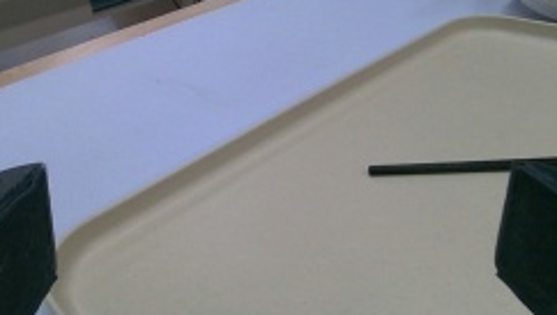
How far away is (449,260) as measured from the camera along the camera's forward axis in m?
0.208

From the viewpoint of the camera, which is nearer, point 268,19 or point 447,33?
point 447,33

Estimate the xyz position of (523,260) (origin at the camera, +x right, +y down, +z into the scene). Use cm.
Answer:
(4.4, 1.9, 9.6)

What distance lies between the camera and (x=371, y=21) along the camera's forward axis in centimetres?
45.0

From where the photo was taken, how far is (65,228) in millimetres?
235

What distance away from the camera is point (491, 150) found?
27.2cm

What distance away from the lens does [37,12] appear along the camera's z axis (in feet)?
4.230

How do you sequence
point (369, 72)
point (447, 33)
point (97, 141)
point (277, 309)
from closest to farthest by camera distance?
point (277, 309)
point (97, 141)
point (369, 72)
point (447, 33)

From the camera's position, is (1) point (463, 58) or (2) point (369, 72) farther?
(1) point (463, 58)

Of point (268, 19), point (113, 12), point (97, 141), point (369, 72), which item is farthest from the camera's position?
point (113, 12)

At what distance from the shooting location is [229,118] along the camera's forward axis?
0.318 metres

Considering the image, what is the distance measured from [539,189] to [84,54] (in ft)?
1.381

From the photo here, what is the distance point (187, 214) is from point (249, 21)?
0.279m

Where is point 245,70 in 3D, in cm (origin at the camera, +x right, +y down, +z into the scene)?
(-2.6, -6.7, 38.0)

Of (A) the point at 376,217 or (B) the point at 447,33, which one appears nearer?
(A) the point at 376,217

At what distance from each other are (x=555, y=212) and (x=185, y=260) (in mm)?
157

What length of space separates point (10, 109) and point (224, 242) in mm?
224

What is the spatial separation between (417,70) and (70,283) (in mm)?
264

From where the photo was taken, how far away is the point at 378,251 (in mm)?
214

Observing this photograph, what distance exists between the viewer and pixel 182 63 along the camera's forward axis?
1.310 feet

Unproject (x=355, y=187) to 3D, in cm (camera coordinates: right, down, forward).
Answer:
(3.7, 1.5, 25.1)

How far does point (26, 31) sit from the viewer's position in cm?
129.0

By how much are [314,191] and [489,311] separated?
3.65 inches
